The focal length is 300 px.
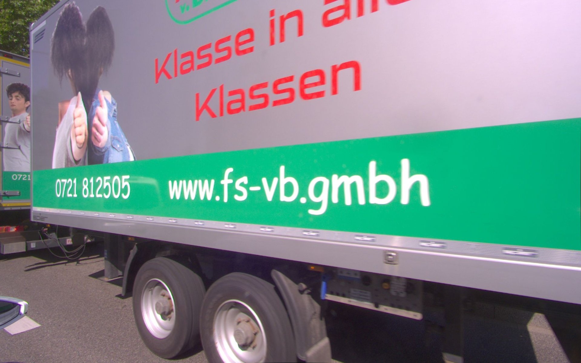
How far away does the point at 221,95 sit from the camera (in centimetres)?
206

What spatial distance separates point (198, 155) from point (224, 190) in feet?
1.27

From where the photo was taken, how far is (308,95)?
68.7 inches

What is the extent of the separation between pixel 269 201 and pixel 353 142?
0.69 metres

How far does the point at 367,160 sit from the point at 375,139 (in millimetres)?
102

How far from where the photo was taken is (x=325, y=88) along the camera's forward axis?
152 centimetres

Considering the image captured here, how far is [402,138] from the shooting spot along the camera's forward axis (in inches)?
60.3

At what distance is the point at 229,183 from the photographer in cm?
206

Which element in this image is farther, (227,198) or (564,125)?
(227,198)

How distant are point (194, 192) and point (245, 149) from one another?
1.89ft

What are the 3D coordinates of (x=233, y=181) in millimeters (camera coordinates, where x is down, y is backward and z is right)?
(-37, -2043, -392)

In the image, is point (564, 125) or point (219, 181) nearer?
point (564, 125)

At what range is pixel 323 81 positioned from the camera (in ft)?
4.97

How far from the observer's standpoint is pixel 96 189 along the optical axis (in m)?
5.91

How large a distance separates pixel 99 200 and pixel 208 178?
4.91 metres

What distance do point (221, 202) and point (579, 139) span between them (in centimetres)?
189

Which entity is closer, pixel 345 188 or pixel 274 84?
pixel 345 188

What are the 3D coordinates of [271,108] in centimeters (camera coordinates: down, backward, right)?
(-43, -170, -11)

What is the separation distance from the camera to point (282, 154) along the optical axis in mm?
1683

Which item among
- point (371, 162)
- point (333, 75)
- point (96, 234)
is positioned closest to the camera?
point (371, 162)

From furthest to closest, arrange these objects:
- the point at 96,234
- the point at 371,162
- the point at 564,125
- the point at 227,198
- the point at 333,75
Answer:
the point at 96,234
the point at 227,198
the point at 333,75
the point at 371,162
the point at 564,125

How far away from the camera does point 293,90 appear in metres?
1.59

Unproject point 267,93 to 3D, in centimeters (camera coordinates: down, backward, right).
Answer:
(-52, -171, -13)
